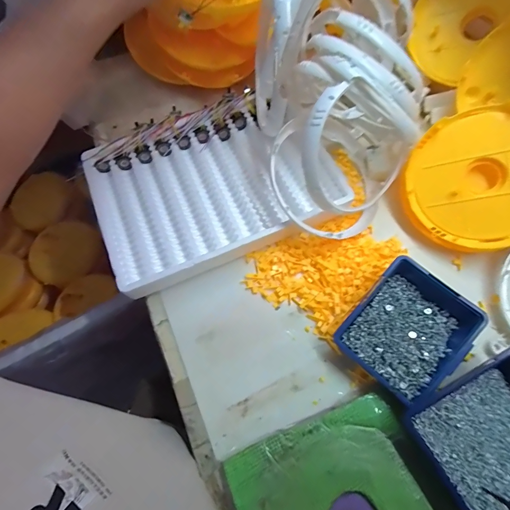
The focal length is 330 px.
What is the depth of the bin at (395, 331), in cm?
40.2
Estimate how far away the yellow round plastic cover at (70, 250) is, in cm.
89.3
